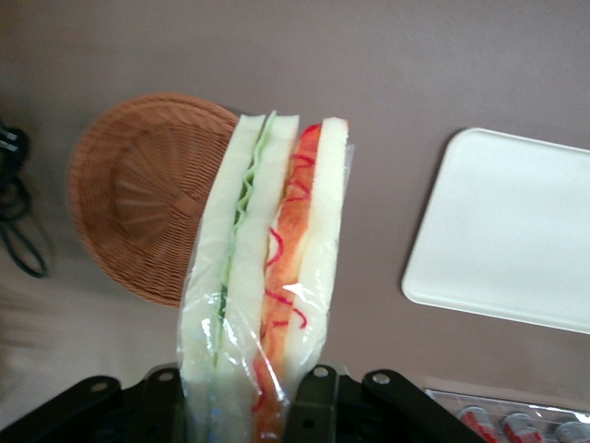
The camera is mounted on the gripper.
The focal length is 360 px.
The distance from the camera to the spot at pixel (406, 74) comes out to 0.442 metres.
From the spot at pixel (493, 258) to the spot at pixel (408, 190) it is 0.168 metres.
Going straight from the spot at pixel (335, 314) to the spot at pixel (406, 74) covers 0.362 metres.
